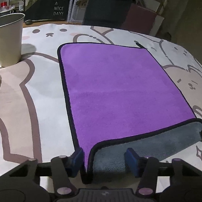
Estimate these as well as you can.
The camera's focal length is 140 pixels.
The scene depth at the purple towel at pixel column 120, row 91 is 26.5 centimeters.
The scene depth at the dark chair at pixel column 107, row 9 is 93.6 centimeters.
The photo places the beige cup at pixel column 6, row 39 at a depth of 19.6 centimeters.
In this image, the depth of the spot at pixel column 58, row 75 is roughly 25.8 centimeters.
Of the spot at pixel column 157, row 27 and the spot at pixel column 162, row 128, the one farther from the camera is the spot at pixel column 157, row 27.
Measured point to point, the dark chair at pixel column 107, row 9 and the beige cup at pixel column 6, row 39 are 98.9 centimeters apart.
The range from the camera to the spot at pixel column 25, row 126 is 17.8 centimeters.
